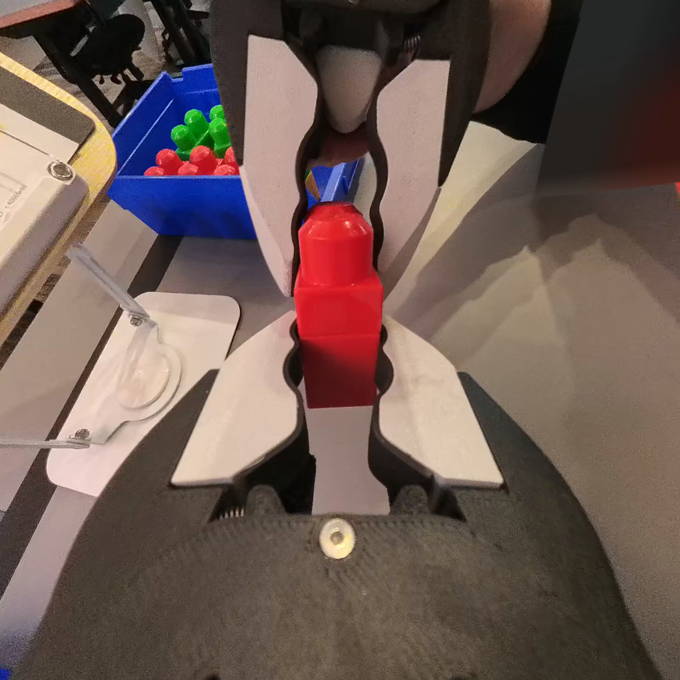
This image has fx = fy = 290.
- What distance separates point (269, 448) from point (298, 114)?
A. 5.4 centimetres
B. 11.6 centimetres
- B
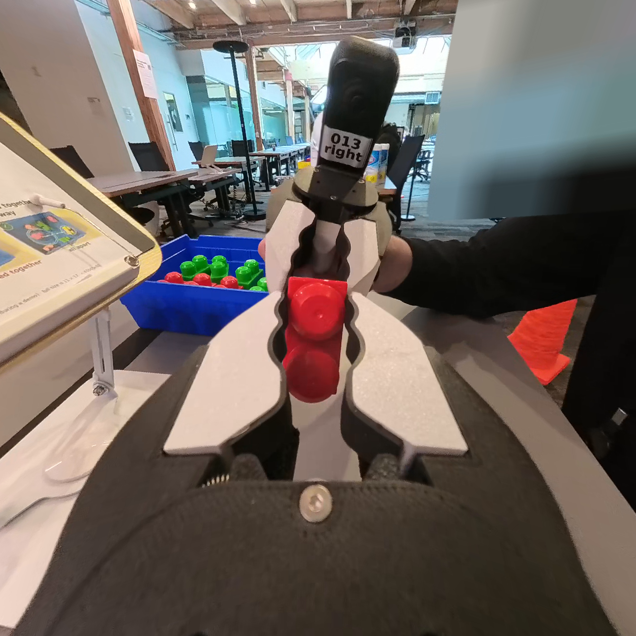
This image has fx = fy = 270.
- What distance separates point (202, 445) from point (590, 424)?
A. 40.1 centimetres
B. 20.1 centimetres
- A
